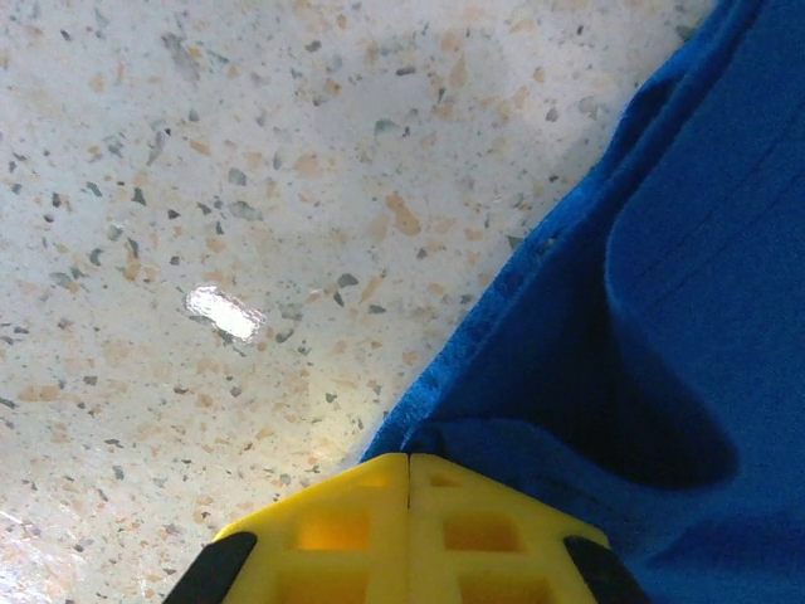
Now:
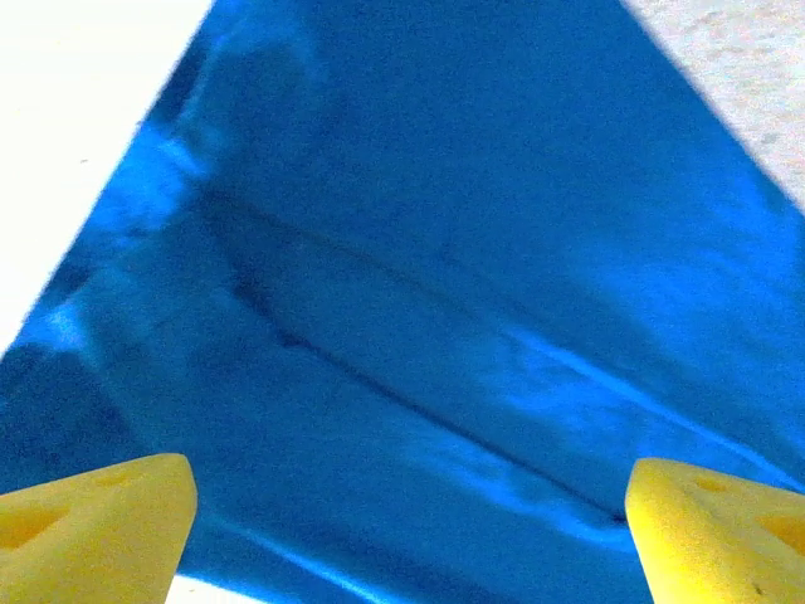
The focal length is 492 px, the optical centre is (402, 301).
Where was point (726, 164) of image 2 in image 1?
out of view
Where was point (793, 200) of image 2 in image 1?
out of view
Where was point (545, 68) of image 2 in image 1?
out of view
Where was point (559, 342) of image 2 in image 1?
out of view
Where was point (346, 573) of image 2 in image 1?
out of view
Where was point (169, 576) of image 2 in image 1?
on the gripper
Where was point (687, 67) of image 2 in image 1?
out of view
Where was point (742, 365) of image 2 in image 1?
out of view
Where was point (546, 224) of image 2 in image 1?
out of view
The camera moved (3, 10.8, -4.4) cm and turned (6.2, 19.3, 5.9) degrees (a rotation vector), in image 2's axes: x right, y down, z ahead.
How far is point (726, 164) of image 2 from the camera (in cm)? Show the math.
Same point in image 1: out of view, so can't triangulate
Depth ≈ 20.4 cm
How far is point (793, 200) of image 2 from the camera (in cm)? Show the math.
Same point in image 1: out of view, so can't triangulate
Depth ≈ 22.4 cm
